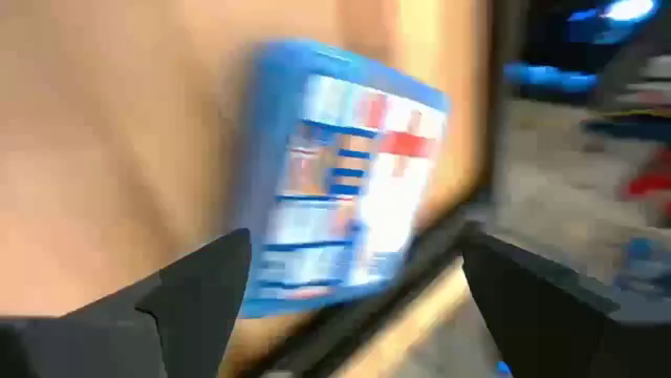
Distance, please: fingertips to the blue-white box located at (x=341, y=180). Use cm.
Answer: 8.7
